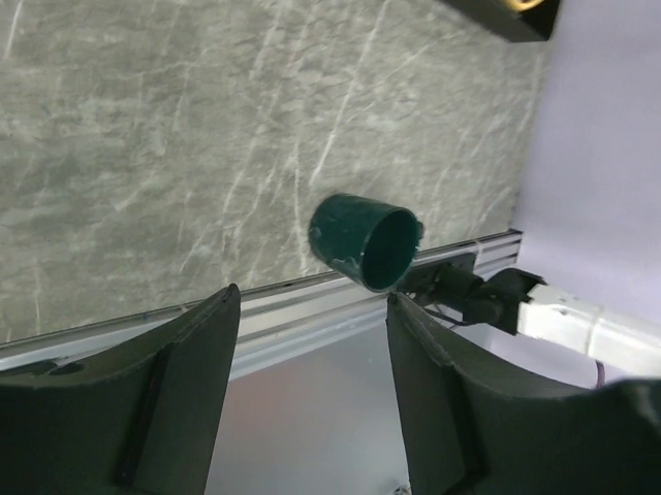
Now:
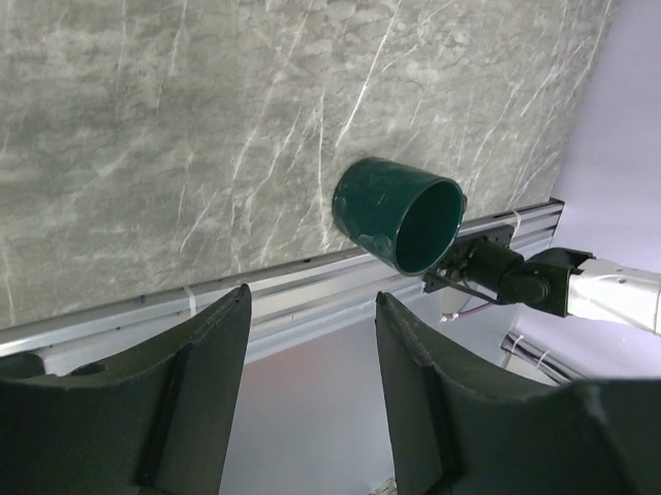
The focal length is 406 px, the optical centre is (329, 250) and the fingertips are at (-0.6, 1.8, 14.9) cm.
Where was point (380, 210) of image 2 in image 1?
[348, 236]
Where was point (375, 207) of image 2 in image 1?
[344, 234]
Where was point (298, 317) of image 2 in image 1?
[282, 335]
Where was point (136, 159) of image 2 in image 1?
[145, 196]
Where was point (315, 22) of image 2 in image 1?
[289, 86]
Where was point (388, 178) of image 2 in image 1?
[354, 209]
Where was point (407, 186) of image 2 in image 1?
[369, 215]
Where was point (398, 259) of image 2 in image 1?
[365, 278]
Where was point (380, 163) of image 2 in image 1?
[347, 197]
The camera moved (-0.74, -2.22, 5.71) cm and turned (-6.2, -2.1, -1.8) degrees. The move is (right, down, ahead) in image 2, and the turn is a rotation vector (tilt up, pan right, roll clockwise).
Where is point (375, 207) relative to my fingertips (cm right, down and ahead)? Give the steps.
Match in image 1: (344, 234)
Lens distortion: small
With the camera's turn undone = (344, 234) rotated by (6.2, 2.1, 1.8) degrees = (360, 190)
Parallax in y = 190 − 207 = -17 px
Pixels from centre = 190 − 250 = -60 px
Depth = (focal length × move down − pixels from centre × move ahead) / parallax = (406 × (-2.22) − (-60) × 5.71) / (-17) = (-901.32 − (-342.6)) / (-17) = -558.72 / (-17) = 32.9 cm
Right of the camera = (x − centre x) × depth / focal length = (375 − 329) × 32.9 / 406 = 3.7 cm
Down from the camera = (y − centre y) × depth / focal length = (207 − 250) × 32.9 / 406 = -3.5 cm
From the fingertips = (right, down, depth) − fingertips = (3.7, -3.5, 32.9) − (-0.6, 1.8, 14.9) = (4.3, -5.3, 18.0) cm
Would the fingertips close on that exact spot? no
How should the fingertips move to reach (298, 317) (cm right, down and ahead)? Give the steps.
Match in image 1: (282, 335)
Lens distortion: small
With the camera's turn undone = (282, 335) rotated by (6.2, 2.1, 1.8) degrees = (296, 289)
Parallax in y = 289 − 317 = -28 px
Pixels from centre = 289 − 250 = 39 px
Depth = (focal length × move down − pixels from centre × move ahead) / parallax = (406 × (-2.22) − 39 × 5.71) / (-28) = (-901.32 − 222.69) / (-28) = -1124.01 / (-28) = 40.1 cm
Right of the camera = (x − centre x) × depth / focal length = (298 − 329) × 40.1 / 406 = -3.1 cm
Down from the camera = (y − centre y) × depth / focal length = (317 − 250) × 40.1 / 406 = 6.6 cm
From the fingertips = (right, down, depth) − fingertips = (-3.1, 6.6, 40.1) − (-0.6, 1.8, 14.9) = (-2.5, 4.8, 25.2) cm
Would the fingertips close on that exact spot? no
